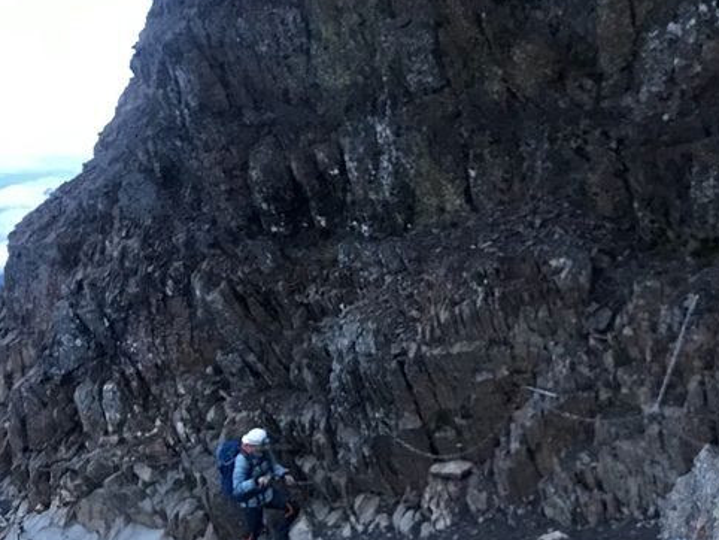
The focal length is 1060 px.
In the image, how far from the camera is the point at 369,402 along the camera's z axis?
63.2ft

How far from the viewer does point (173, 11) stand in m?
23.4

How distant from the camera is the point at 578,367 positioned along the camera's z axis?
1747cm

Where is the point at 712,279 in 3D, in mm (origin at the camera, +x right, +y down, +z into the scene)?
(5460, 164, 16562)

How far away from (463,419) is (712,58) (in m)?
7.16

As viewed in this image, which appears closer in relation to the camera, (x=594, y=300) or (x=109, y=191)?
(x=594, y=300)

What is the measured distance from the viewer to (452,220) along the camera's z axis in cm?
1969

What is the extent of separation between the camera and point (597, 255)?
17913 mm

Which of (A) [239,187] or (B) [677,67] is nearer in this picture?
(B) [677,67]

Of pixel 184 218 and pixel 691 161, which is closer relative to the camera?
pixel 691 161

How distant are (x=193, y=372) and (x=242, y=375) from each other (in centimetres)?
131

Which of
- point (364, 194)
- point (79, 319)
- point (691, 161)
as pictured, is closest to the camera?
point (691, 161)

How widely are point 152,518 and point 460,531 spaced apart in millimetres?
7091

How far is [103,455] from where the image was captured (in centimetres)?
2291

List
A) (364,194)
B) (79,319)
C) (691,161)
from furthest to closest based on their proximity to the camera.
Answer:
(79,319) > (364,194) > (691,161)

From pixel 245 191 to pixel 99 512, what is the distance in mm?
7524

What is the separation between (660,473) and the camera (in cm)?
1625

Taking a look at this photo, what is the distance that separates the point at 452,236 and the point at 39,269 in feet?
40.9

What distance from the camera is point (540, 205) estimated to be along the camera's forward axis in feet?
61.6

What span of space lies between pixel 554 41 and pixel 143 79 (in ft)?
38.3

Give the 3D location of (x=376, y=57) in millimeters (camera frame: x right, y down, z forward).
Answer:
(312, -3980, 20232)

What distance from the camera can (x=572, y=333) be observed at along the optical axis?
1775 cm

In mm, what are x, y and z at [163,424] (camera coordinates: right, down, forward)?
(-4218, 3319, 22446)
